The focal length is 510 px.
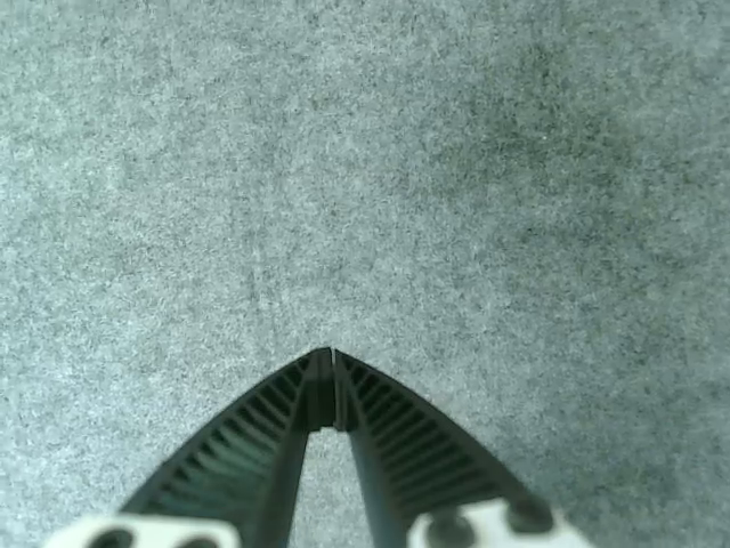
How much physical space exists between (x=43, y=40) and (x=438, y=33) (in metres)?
0.193

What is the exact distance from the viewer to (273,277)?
25.6cm

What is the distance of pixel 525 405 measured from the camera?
25.0 cm

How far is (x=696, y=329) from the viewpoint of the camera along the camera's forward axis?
240 millimetres

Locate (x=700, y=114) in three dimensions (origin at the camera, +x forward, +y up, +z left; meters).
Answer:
(0.230, 0.072, -0.151)

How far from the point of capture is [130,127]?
254 millimetres

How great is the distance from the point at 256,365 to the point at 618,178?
0.639ft

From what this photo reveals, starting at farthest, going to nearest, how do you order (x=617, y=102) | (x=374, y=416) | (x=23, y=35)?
1. (x=23, y=35)
2. (x=617, y=102)
3. (x=374, y=416)

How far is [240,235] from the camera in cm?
25.5

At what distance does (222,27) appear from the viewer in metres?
0.245

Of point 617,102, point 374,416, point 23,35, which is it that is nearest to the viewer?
point 374,416

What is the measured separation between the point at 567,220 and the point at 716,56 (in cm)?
9.5

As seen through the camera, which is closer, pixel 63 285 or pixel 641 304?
pixel 641 304

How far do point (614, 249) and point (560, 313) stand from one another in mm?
38

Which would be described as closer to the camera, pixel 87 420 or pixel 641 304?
pixel 641 304

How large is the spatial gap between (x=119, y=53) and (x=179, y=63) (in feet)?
0.102

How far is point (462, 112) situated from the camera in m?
0.239

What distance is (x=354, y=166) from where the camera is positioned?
245mm

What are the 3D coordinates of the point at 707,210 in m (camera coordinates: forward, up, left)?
(0.234, 0.029, -0.156)

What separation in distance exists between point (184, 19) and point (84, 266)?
131mm

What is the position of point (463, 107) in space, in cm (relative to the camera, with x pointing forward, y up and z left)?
(23.9, 7.7, -4.6)

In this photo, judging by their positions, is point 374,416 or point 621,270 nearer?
point 374,416

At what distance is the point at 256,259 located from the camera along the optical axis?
0.838ft
